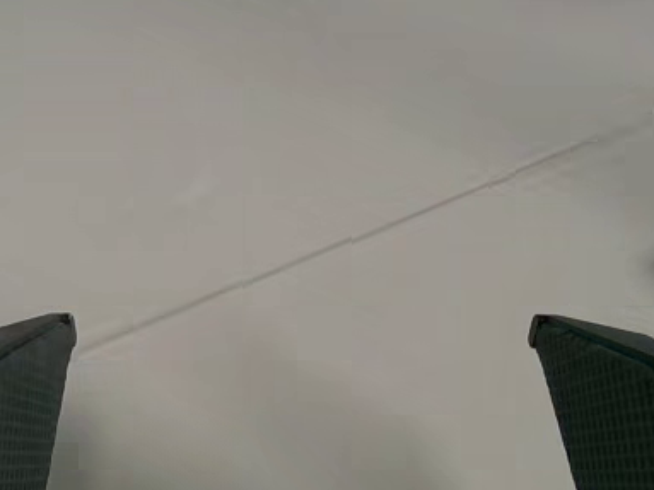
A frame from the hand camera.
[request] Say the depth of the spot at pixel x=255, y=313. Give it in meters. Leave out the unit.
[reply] 0.184
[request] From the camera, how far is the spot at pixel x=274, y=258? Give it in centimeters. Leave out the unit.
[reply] 20.7
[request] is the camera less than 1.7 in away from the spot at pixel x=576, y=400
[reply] No.
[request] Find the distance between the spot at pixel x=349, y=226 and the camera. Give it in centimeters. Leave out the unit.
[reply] 22.7
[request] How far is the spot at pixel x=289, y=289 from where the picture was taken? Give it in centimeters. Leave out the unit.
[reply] 19.5
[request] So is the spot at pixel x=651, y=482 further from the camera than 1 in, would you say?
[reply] Yes.
